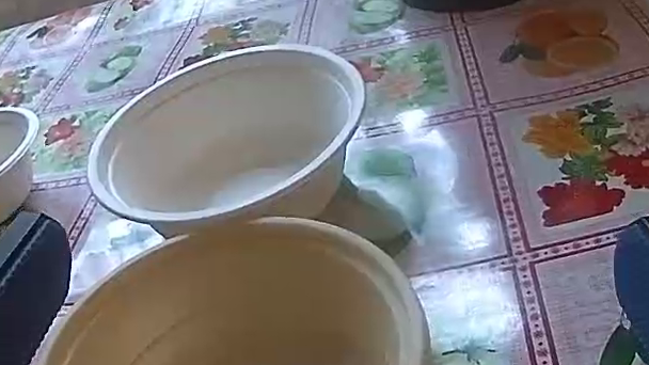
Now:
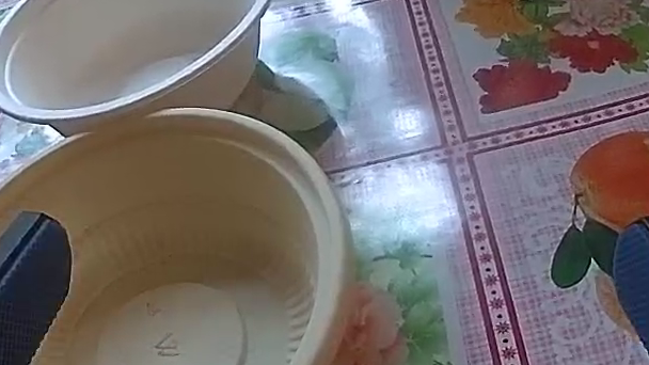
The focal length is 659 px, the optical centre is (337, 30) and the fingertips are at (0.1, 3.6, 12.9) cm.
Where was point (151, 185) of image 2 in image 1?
[245, 283]
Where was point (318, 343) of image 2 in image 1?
out of view
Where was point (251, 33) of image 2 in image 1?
[339, 152]
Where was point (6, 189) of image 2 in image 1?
[112, 281]
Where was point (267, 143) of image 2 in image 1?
[352, 248]
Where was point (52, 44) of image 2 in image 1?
[152, 150]
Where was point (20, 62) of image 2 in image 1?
[122, 165]
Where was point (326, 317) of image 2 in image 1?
out of view
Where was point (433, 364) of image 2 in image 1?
out of view
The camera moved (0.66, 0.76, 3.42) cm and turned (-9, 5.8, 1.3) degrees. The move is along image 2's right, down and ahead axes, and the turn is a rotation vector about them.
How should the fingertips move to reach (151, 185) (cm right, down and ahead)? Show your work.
Match in image 1: (245, 283)
Lens distortion: too large to triangulate
Depth ≈ 23.5 cm
Right of the camera ≈ -7.0 cm
Down from the camera ≈ 5.8 cm
Offset = (right, down, depth) − fingertips = (-7.0, 5.8, 23.5) − (0.1, 3.6, 12.9) = (-7.1, 2.2, 10.6) cm
Between the fingers? no
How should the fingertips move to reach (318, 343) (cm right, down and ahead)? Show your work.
Match in image 1: out of view, so can't triangulate
Depth ≈ 14.8 cm
Right of the camera ≈ -0.5 cm
Down from the camera ≈ 7.6 cm
Offset = (right, down, depth) − fingertips = (-0.5, 7.6, 14.8) − (0.1, 3.6, 12.9) = (-0.6, 4.0, 1.9) cm
Between the fingers? no
